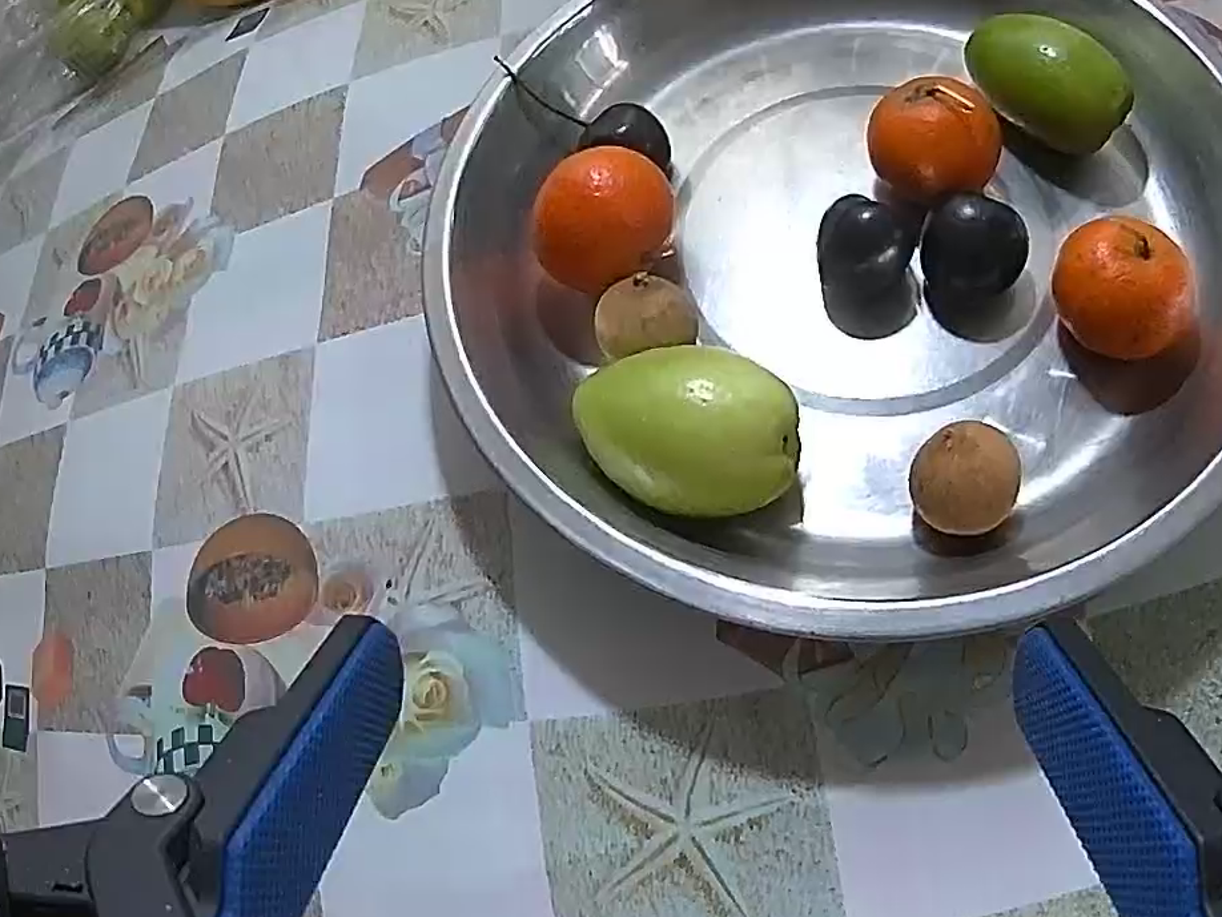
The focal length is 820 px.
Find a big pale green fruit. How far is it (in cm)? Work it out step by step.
Location: (694, 431)
Endpoints: (578, 431), (798, 431)
Size in the image = 798 - 578 = 220 px
True size ≈ 5.0 cm
Depth = focal length · true size / size in the image = 820 · 5.0 / 220 = 18.6 cm
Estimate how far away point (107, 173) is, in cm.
32.4
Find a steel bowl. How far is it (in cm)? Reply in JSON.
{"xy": [760, 36], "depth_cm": 26.2}
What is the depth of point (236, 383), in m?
0.25
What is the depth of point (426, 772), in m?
0.18
